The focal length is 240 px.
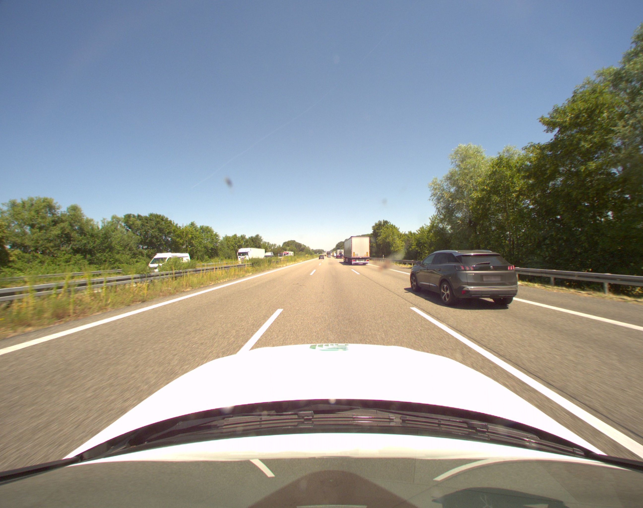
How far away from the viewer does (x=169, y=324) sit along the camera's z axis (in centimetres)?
537

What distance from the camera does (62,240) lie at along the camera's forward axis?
2765 cm

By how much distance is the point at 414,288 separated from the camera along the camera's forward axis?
10420mm

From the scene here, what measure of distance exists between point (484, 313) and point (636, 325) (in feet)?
8.66

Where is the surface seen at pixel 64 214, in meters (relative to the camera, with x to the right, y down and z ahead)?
(-31.92, -4.57, 29.36)

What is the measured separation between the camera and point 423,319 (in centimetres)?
551

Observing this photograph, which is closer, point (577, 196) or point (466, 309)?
point (466, 309)

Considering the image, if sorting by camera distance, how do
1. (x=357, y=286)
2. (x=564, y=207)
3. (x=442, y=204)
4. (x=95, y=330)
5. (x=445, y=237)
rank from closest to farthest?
(x=95, y=330) < (x=357, y=286) < (x=564, y=207) < (x=442, y=204) < (x=445, y=237)

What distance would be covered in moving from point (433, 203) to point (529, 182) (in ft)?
29.3

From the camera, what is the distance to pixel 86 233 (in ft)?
99.0

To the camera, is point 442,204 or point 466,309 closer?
point 466,309

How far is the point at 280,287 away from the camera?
37.4ft

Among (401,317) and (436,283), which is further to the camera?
(436,283)

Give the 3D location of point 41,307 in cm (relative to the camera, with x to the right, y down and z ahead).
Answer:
(-692, 131, 584)

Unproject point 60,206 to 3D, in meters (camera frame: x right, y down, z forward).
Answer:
(-32.33, -5.56, 29.30)

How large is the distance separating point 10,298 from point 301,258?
188 ft

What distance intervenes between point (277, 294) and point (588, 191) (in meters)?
15.4

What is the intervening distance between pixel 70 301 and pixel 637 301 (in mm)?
16151

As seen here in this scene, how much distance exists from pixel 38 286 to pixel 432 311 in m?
10.0

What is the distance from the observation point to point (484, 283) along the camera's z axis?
5.56m

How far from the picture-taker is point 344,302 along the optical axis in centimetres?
761

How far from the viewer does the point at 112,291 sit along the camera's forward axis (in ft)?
24.5

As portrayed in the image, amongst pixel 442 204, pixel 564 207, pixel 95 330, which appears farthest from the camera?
pixel 442 204
